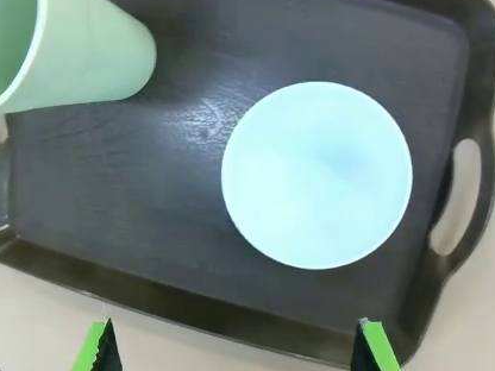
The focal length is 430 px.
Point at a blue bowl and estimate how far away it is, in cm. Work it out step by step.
Pixel: (317, 174)
Endpoints: (221, 175), (412, 175)
Size in pixels = 412 - 221 = 191 px
Real size ≈ 11.4 cm
Depth = focal length * real size / size in pixels = 430 * 11.4 / 191 = 25.7 cm
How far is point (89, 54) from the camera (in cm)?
20.3
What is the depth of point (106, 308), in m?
0.371
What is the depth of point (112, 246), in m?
0.350
